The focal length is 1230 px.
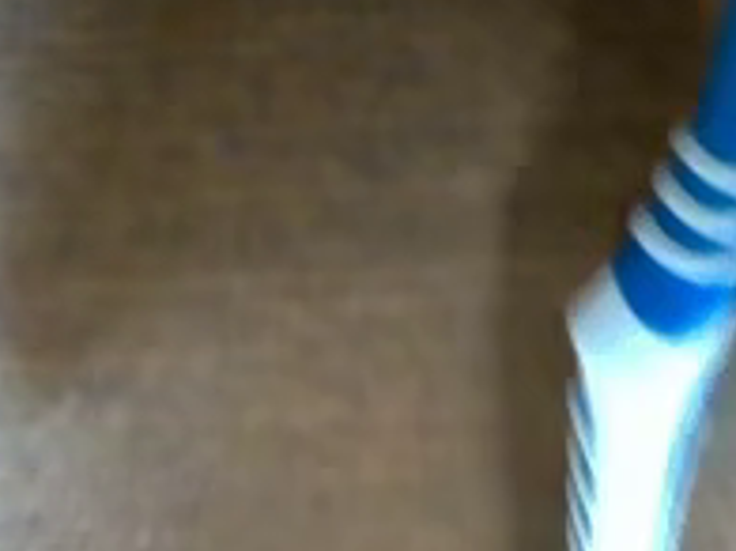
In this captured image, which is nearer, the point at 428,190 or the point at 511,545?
the point at 428,190

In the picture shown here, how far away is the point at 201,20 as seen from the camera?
9.0 cm

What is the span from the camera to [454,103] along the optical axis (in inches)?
3.62

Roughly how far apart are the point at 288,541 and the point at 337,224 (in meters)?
0.036

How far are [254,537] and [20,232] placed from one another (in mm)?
38

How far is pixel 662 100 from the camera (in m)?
0.090

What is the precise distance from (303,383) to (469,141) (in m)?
0.028

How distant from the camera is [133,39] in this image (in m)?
0.091

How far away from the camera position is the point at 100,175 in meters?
0.098

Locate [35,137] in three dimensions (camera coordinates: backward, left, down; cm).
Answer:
(-9.6, 2.6, -1.1)

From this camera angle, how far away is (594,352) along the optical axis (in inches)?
3.64

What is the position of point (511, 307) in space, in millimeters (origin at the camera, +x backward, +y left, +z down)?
(-102, -12, 3)

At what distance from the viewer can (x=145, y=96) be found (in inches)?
3.69

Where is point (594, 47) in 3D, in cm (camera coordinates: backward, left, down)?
(-8.9, -1.7, -1.7)

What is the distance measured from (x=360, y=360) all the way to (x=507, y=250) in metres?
0.017

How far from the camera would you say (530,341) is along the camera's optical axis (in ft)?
0.341

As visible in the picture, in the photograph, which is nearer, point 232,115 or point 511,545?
point 232,115

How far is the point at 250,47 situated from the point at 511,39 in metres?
0.019

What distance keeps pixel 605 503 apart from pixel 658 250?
25 mm

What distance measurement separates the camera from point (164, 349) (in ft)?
0.351
